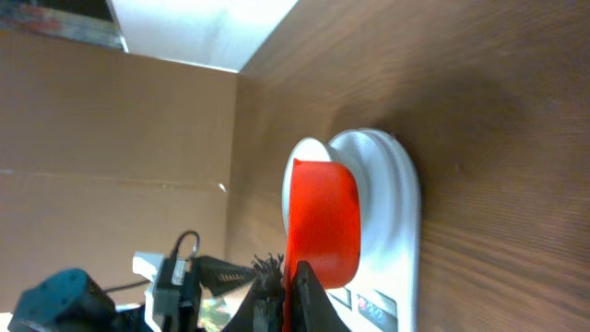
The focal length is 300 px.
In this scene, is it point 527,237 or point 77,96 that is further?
point 77,96

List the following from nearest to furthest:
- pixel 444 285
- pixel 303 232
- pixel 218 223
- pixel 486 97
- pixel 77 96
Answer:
1. pixel 303 232
2. pixel 486 97
3. pixel 444 285
4. pixel 77 96
5. pixel 218 223

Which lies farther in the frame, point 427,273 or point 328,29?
point 328,29

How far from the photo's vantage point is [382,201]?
27.1 centimetres

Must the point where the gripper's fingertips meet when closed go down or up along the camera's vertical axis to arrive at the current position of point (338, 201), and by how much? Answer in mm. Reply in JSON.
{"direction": "up", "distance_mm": 20}

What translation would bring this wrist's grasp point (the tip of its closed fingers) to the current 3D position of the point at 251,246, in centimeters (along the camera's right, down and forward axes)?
(-10.6, 17.6, 68.2)

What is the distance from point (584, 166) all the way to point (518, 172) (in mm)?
34

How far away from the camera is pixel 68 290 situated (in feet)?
0.935

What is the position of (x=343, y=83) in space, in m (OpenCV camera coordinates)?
(0.071, -0.114, 0.418)

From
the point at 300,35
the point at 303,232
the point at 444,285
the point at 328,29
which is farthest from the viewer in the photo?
the point at 300,35

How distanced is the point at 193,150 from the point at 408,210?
2.957ft

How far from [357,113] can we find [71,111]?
91.4 centimetres

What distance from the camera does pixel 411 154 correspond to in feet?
0.956

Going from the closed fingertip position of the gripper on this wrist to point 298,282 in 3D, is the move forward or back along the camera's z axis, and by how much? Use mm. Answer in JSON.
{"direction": "back", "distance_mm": 17}

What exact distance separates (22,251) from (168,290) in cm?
87.2

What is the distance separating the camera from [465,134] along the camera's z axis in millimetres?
240

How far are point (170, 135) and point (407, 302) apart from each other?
3.065 feet

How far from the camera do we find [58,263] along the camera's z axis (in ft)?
2.894

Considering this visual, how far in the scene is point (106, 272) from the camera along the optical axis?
935 mm

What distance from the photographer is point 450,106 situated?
0.254 m

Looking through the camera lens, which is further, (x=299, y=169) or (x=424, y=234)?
(x=424, y=234)

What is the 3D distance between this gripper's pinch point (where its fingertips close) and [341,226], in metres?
0.031

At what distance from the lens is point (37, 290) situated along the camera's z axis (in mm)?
291

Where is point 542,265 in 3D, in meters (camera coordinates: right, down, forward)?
(0.156, 0.062, 0.184)

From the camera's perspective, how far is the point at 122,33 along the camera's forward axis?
0.819 meters

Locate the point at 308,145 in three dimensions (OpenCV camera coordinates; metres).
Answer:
(0.017, -0.021, 0.309)

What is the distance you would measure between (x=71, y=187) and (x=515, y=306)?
1078 mm
